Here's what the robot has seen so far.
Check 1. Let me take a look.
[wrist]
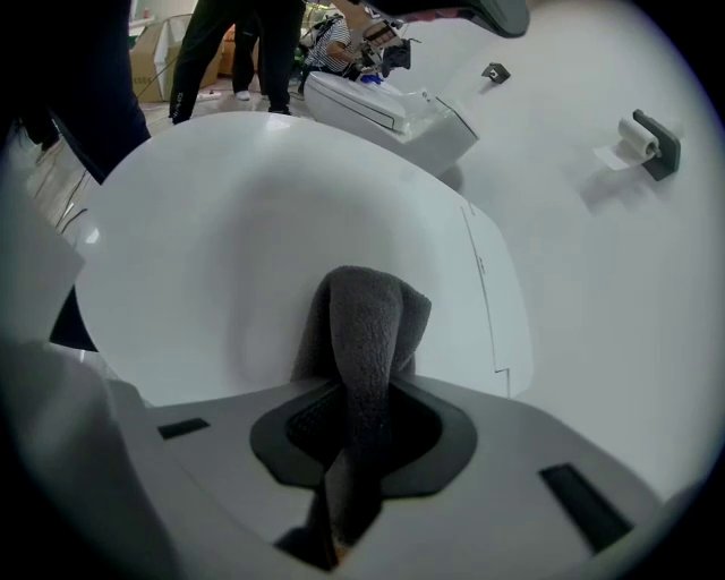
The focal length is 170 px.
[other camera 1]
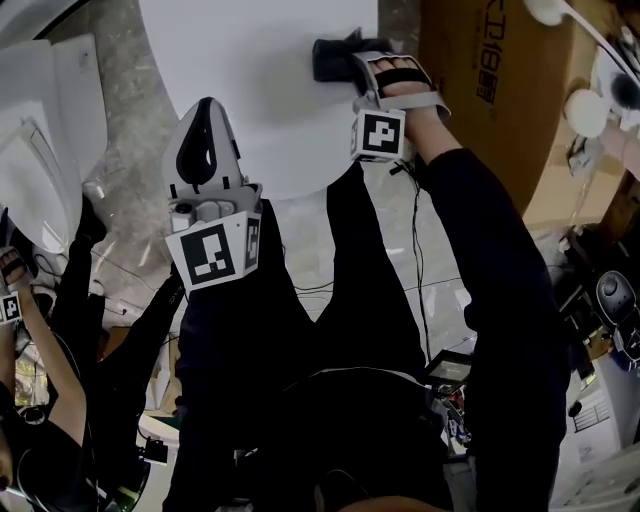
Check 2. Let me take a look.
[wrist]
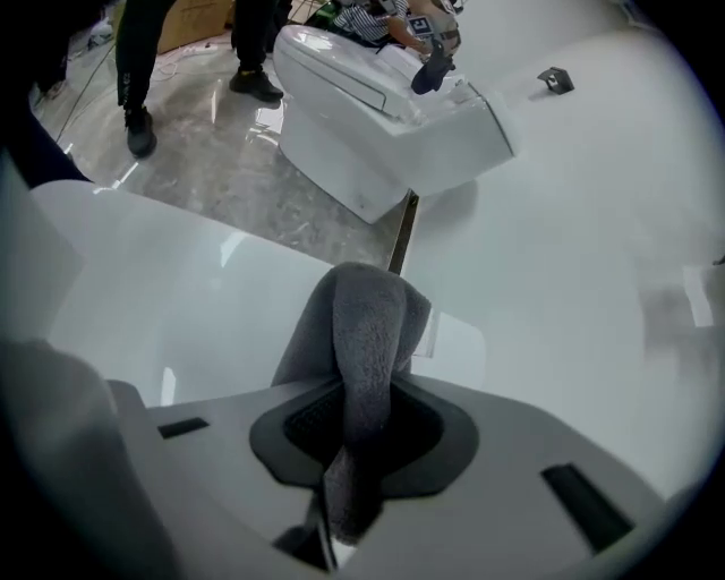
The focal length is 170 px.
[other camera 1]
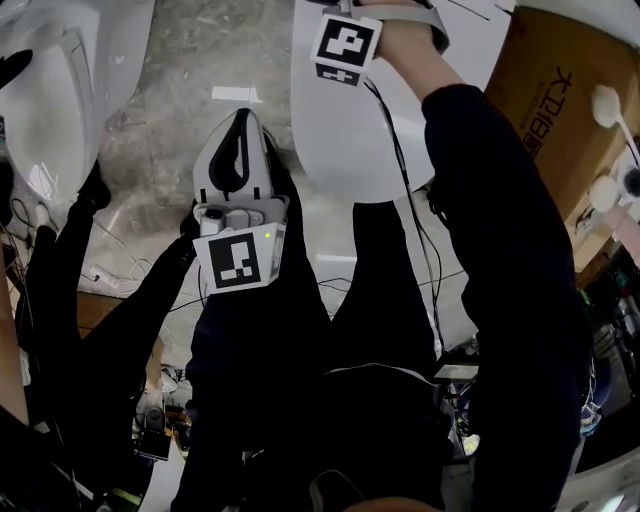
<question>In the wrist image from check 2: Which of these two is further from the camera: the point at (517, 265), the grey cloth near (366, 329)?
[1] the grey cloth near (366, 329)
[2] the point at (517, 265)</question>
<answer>[2] the point at (517, 265)</answer>
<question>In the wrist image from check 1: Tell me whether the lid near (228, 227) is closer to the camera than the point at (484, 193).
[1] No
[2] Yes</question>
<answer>[2] Yes</answer>
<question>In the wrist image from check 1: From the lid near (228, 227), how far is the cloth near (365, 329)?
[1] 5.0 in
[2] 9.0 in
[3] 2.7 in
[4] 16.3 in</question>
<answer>[1] 5.0 in</answer>
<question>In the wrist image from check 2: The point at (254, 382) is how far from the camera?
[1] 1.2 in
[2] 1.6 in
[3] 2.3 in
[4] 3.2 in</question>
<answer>[4] 3.2 in</answer>
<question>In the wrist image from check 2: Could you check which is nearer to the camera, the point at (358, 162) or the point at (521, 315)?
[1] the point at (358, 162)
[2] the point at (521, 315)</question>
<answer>[2] the point at (521, 315)</answer>
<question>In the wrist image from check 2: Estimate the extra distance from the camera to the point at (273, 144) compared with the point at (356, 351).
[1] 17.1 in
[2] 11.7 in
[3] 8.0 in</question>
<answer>[1] 17.1 in</answer>
